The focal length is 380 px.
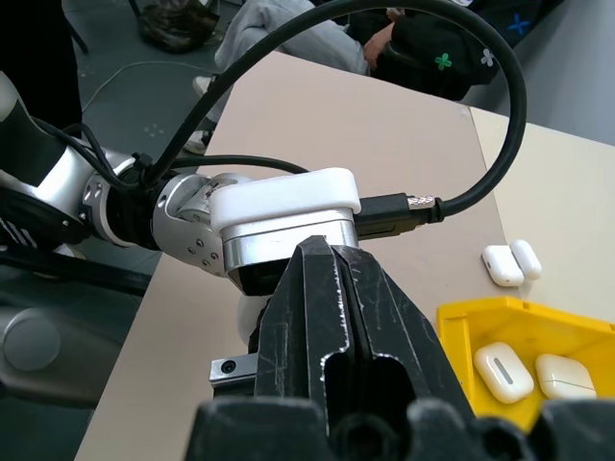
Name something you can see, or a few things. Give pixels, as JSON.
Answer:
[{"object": "seated person", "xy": [317, 38]}]

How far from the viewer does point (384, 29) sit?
2.953 ft

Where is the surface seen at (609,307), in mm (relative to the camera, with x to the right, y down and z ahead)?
(347, 89, 420)

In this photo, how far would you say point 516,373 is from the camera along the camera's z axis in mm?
322

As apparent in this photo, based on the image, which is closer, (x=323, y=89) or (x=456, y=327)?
(x=456, y=327)

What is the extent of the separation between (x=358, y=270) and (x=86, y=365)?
0.458 meters

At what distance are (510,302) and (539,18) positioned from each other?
0.957 meters

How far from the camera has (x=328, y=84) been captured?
22.95 inches

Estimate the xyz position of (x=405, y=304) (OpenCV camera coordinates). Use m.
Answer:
(0.019, 0.014, 0.070)

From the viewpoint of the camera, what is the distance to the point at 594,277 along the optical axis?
0.446 metres

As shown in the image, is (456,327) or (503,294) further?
(503,294)

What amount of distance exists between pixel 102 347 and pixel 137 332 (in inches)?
7.60

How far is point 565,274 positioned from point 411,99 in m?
0.340

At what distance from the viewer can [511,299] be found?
1.027 feet

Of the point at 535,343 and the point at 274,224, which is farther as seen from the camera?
the point at 535,343

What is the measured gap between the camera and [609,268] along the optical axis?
0.462m

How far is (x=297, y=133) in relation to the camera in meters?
0.493

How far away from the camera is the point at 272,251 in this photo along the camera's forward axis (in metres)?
0.127
